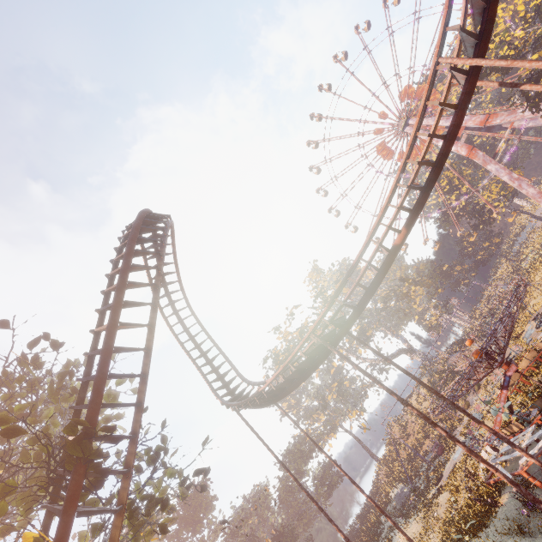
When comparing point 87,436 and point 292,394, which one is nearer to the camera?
point 87,436

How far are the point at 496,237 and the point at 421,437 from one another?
4530 cm

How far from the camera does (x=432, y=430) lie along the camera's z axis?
37.5 m

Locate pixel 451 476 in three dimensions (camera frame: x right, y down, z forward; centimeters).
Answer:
(1348, 1533, 2049)

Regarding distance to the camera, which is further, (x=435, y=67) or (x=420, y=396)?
(x=420, y=396)

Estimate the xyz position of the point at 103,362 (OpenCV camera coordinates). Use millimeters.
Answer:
(-5586, 3045, 9177)

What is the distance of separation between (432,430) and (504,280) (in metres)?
42.0

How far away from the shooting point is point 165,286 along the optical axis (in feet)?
72.9

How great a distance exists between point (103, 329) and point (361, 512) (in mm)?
53447

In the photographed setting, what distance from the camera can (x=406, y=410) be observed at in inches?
1733

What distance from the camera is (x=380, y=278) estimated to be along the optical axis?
11.1 metres

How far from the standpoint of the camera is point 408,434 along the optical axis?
140 ft

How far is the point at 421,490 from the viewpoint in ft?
90.4

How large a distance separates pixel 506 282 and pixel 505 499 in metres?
56.8

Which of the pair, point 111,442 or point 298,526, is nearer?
point 111,442

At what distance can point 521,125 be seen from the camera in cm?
4133

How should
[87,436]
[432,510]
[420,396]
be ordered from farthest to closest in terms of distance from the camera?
[420,396] → [432,510] → [87,436]

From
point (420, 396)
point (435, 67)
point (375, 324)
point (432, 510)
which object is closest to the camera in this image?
point (435, 67)

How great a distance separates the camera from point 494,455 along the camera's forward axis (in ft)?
46.7

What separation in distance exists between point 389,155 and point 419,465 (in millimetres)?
50238

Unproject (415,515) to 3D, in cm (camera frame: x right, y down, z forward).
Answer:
(1124, 1903, 2135)

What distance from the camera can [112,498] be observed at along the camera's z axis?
9.54m

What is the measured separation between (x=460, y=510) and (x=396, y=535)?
29.4 ft
